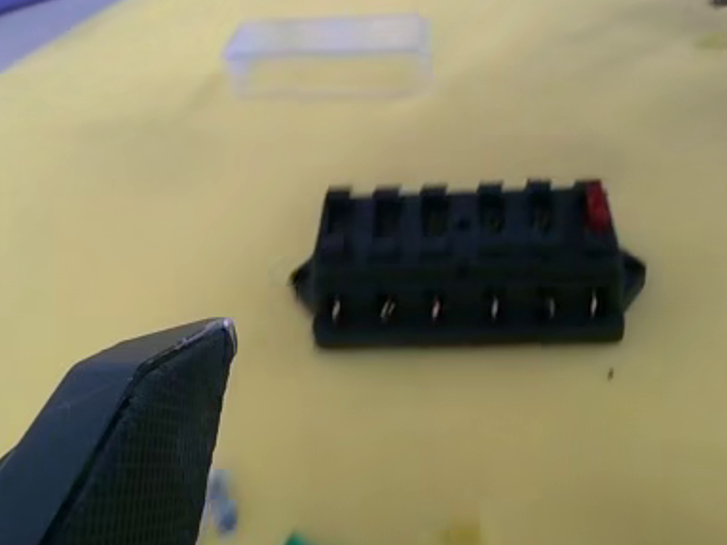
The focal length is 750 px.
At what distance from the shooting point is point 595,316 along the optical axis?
8.50 inches

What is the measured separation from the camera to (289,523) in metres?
0.187

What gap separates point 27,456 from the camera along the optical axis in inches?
2.59

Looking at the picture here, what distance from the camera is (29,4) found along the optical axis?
1.726 feet

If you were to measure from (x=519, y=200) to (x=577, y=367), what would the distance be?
0.179ft

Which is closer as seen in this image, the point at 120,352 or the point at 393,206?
the point at 120,352

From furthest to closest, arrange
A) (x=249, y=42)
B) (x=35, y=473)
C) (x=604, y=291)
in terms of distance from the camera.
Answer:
(x=249, y=42)
(x=604, y=291)
(x=35, y=473)

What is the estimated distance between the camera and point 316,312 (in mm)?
228

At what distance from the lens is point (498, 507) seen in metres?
0.182

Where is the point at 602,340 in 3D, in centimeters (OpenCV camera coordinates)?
(7.1, 2.0, 21.8)

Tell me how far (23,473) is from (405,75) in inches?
12.33

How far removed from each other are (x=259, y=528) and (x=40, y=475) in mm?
132

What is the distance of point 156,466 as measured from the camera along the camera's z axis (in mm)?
76

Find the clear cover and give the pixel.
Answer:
[327, 56]

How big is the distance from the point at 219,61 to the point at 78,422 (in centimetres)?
35.1

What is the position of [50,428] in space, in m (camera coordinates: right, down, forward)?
(-0.028, 0.014, 0.069)

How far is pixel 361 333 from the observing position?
22.5cm

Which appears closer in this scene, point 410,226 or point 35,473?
point 35,473
